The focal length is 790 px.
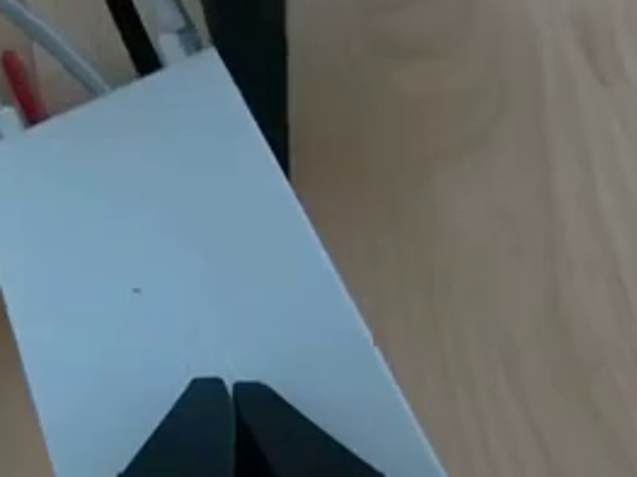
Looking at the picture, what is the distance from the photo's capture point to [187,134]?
0.143 meters

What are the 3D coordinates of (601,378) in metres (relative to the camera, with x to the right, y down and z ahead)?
(0.059, 0.030, 0.182)

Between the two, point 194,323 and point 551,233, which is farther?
point 551,233

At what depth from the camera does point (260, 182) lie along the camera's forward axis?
139 mm

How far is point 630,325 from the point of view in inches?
7.40

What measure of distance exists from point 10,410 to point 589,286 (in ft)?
0.448

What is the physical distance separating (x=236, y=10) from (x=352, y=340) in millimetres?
74

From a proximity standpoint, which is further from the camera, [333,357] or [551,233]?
[551,233]

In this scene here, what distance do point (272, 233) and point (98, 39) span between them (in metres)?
0.126

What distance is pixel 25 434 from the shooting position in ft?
0.577

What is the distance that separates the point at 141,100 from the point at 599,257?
0.363ft

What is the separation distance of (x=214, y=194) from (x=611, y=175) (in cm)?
10.9

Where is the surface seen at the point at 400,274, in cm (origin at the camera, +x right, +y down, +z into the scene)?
(1.8, 0.9, 19.4)

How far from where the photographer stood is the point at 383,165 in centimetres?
20.8

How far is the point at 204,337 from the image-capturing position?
4.83 inches

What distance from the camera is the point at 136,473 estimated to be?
7.3 centimetres

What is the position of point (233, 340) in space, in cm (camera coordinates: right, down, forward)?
(-1.3, 1.6, 12.2)

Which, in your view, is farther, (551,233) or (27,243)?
(551,233)

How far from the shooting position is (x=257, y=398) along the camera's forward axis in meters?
0.097

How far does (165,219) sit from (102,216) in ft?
0.038

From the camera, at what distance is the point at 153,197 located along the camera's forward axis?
0.136m
